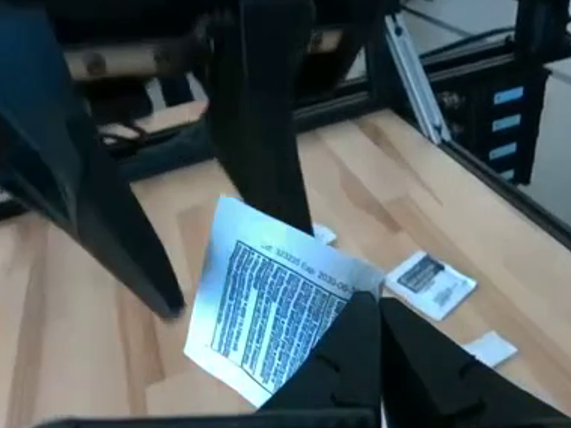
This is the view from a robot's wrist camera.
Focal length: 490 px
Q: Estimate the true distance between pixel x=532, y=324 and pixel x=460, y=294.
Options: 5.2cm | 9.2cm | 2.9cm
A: 5.2cm
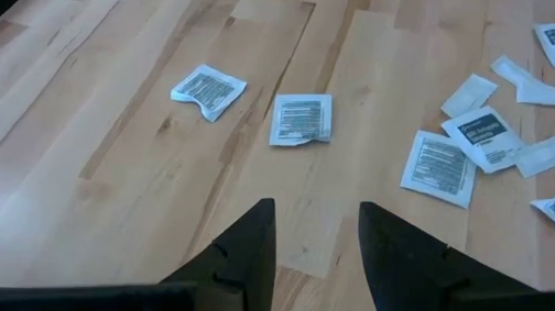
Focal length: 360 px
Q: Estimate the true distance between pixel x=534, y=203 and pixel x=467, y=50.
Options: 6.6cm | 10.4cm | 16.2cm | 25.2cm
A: 16.2cm
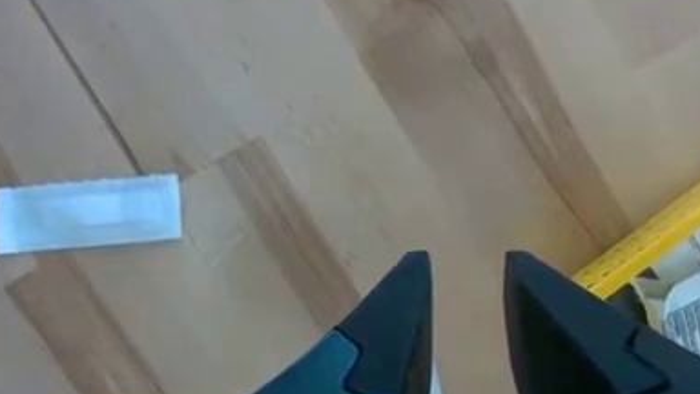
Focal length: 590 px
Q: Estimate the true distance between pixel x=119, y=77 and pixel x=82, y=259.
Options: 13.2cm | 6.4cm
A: 6.4cm
